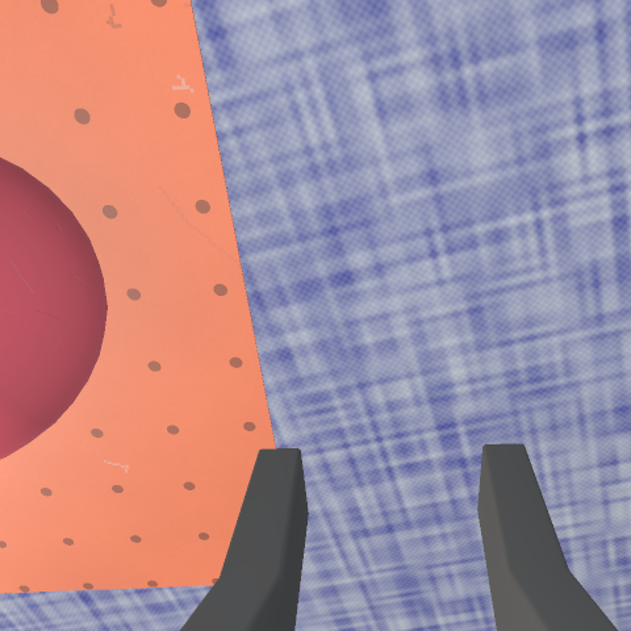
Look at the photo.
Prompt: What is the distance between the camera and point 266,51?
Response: 13.5 cm

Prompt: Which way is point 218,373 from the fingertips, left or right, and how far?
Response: Left 4.6 cm

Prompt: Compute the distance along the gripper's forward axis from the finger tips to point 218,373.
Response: 4.4 cm

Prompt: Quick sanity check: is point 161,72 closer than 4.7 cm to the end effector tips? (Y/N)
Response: N

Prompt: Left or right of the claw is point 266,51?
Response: Left

